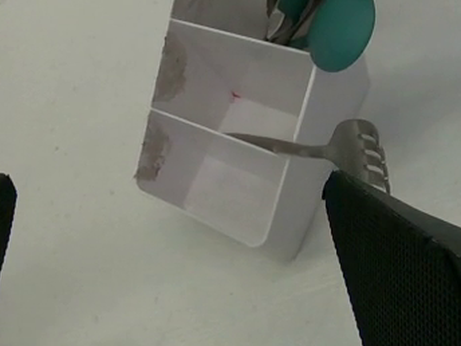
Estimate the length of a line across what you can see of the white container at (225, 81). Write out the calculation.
Actual span ≈ 12.2 cm
Edge pixels: (160, 70), (350, 118)
Span in the image = √((350 - 160)² + (118 - 70)²) = 196 px
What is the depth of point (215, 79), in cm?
36.3
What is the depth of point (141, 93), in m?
0.445
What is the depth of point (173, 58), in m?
0.322
